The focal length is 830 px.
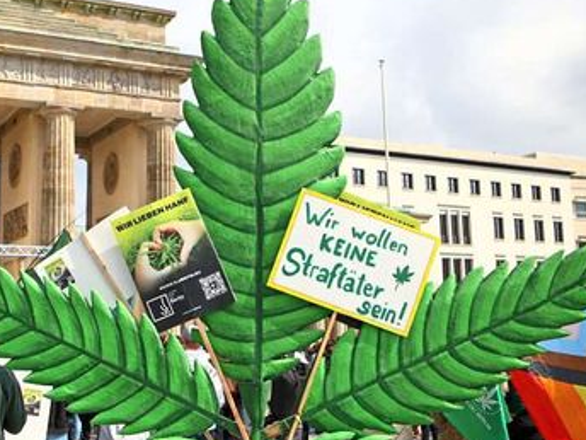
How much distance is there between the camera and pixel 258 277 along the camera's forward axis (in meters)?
3.08

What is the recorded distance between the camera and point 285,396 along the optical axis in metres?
8.52

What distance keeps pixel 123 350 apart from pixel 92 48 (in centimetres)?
2958

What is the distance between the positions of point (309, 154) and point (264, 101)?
25cm

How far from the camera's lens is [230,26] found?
3091mm

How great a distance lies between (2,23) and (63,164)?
19.1 ft

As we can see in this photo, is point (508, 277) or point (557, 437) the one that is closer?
point (508, 277)

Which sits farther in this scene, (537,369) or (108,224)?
(537,369)

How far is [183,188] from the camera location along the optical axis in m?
3.10

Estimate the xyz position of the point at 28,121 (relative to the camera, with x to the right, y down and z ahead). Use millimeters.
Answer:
(-10373, -3869, 31551)

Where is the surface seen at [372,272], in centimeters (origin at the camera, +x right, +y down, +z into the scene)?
(29, 19, 317)

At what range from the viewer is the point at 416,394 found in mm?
3076

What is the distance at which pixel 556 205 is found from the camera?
6638 cm

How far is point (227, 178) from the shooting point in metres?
3.06

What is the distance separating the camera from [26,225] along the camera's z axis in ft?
102

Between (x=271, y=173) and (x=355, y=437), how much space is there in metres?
1.01

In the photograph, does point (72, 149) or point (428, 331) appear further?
point (72, 149)

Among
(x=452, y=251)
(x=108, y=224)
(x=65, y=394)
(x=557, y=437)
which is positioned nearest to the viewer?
(x=65, y=394)

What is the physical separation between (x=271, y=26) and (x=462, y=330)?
1299 millimetres

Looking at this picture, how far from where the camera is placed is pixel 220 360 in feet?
10.1

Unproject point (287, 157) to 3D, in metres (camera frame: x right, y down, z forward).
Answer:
(-0.03, -0.23, 3.10)

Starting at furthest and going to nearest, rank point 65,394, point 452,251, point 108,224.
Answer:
1. point 452,251
2. point 108,224
3. point 65,394

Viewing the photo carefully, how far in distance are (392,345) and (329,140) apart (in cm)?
78
